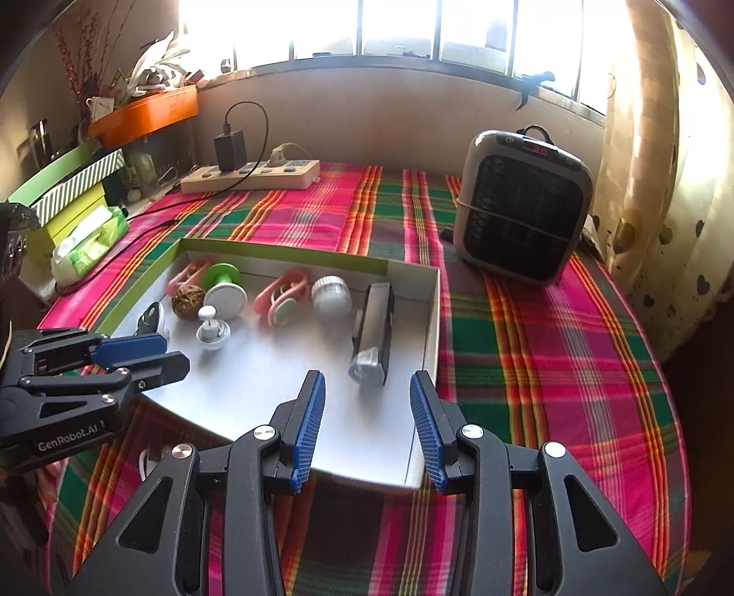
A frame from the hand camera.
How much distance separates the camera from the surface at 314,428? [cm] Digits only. 9.5
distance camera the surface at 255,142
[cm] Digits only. 49.8
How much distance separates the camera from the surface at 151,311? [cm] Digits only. 17.3
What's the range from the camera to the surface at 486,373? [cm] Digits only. 17.7
